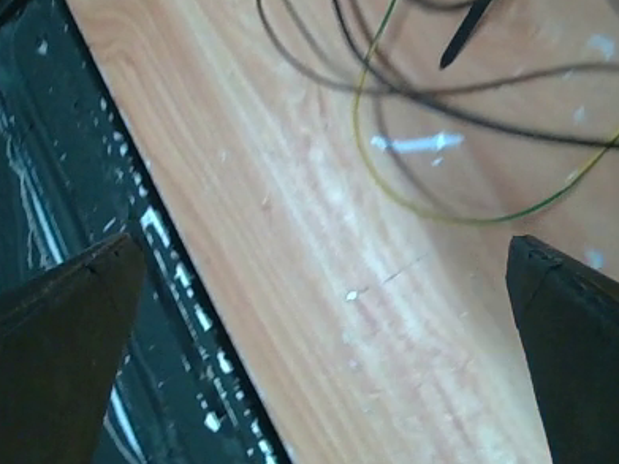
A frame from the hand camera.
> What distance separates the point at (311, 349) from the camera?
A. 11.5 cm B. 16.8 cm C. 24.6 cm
C
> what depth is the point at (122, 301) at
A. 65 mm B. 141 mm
B
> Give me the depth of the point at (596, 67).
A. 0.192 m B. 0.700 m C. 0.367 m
A
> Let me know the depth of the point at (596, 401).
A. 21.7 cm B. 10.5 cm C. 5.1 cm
B
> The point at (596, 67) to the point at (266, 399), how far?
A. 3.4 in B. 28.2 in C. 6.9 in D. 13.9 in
C
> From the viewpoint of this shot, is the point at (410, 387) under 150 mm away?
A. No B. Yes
A
